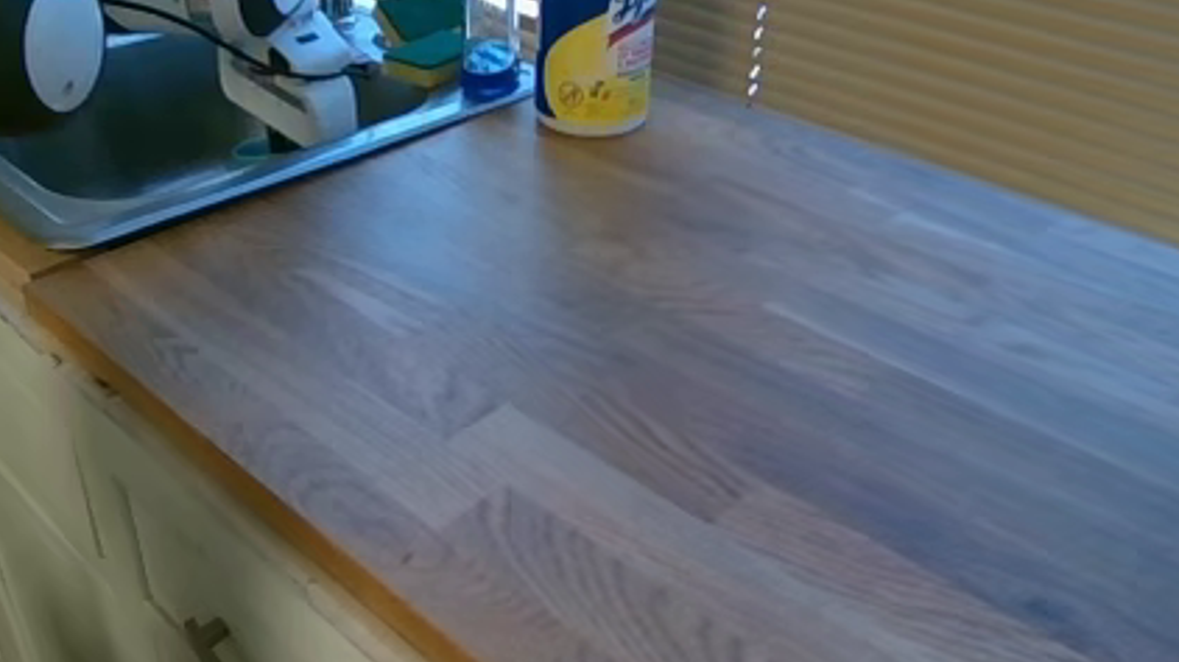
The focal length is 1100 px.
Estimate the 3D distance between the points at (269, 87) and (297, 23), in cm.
8.9
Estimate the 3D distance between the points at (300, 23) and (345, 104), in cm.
8.2
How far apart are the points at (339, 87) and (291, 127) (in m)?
0.077
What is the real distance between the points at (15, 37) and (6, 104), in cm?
3.2
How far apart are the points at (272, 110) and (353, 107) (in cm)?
10.4
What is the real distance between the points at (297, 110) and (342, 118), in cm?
5.0
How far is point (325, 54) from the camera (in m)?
0.988
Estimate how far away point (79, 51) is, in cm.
54.0
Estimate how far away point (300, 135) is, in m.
1.042
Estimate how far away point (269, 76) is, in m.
1.030
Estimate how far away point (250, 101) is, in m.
1.102
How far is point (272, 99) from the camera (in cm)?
106.0
